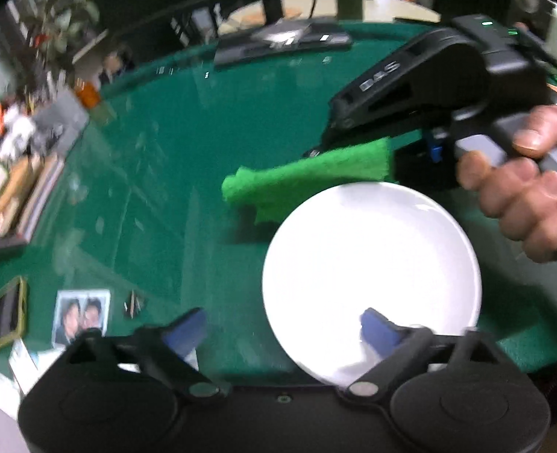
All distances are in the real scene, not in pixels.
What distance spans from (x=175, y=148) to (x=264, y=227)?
15.7 cm

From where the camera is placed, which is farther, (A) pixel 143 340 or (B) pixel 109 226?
(B) pixel 109 226

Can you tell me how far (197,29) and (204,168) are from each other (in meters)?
2.54

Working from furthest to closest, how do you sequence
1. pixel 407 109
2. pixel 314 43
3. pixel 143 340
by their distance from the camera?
1. pixel 314 43
2. pixel 407 109
3. pixel 143 340

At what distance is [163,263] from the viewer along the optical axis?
21.0 centimetres

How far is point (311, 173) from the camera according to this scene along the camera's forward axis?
0.15 meters

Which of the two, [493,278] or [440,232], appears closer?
[440,232]

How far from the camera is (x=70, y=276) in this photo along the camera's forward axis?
22.2 cm

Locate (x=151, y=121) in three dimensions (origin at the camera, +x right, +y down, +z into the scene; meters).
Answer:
(-0.175, -0.148, 0.329)

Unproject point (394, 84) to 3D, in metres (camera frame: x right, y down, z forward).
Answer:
(0.053, -0.067, 0.106)

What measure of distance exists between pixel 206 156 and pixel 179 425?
0.836 feet

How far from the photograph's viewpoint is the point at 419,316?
5.23 inches

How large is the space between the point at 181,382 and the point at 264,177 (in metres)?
0.13

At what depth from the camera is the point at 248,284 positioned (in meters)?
0.19

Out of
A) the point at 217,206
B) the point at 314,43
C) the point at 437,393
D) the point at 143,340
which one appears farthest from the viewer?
the point at 314,43

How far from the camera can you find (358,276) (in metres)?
0.15

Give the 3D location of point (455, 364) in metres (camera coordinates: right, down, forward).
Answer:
(0.052, 0.039, 0.059)

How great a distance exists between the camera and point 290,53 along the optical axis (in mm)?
360

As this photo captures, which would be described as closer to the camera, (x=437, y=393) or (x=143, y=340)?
(x=437, y=393)

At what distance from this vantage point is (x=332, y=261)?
0.476 ft

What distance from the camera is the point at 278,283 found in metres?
0.13

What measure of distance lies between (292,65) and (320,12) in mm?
507

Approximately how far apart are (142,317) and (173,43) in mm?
2156
